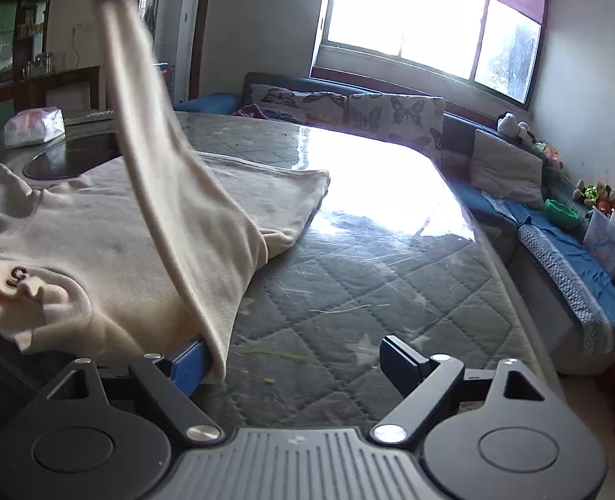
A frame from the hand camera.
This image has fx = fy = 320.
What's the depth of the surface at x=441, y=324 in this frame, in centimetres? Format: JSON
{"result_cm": 20.5}

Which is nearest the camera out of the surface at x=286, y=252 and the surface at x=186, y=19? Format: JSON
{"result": "surface at x=286, y=252"}

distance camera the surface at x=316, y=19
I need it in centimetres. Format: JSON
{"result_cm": 163.3}

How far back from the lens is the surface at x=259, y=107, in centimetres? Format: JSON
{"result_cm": 160.4}

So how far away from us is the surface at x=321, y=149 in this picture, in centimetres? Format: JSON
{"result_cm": 52.4}

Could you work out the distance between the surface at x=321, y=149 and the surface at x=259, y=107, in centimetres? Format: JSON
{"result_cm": 127.0}

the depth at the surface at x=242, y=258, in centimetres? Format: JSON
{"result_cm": 19.9}

